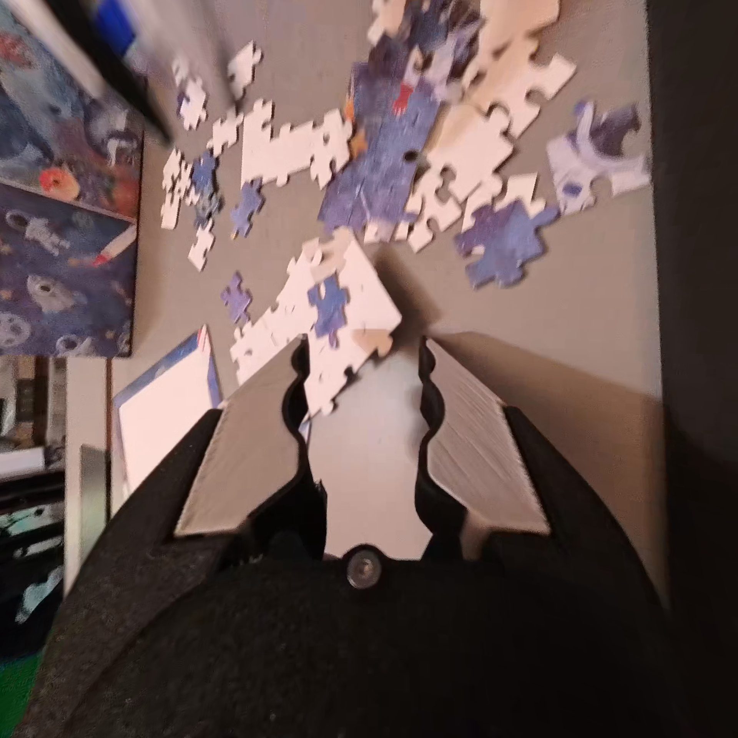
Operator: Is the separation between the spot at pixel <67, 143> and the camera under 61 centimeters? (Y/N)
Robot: Y
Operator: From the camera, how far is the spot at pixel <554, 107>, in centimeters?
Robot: 12.7 centimeters
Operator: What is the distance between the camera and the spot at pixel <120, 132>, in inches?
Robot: 12.5 inches
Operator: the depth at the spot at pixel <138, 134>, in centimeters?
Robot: 32.9 centimeters
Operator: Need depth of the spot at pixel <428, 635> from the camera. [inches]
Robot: 1.7 inches
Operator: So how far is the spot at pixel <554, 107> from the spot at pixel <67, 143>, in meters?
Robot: 0.411 meters
